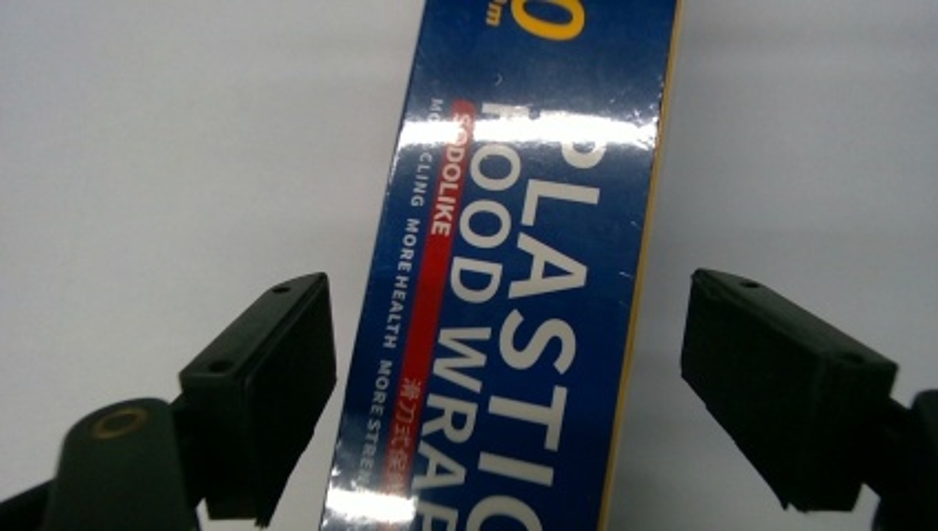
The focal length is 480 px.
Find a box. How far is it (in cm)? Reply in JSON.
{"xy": [490, 370], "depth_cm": 9.6}
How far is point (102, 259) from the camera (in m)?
0.167
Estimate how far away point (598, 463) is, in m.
0.091
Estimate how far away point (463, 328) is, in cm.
9.8
